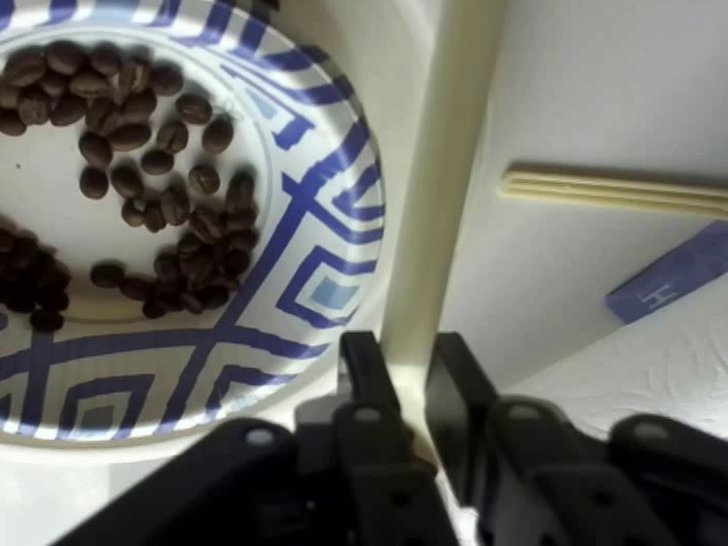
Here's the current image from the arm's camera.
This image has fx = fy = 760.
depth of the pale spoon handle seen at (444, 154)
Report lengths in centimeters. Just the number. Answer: 14.3
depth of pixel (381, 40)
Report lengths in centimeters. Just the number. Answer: 19.8
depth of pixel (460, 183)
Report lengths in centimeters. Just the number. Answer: 14.7
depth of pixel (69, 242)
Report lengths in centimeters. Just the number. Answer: 22.1
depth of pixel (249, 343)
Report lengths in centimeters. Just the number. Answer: 23.8
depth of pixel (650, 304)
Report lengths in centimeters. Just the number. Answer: 30.8
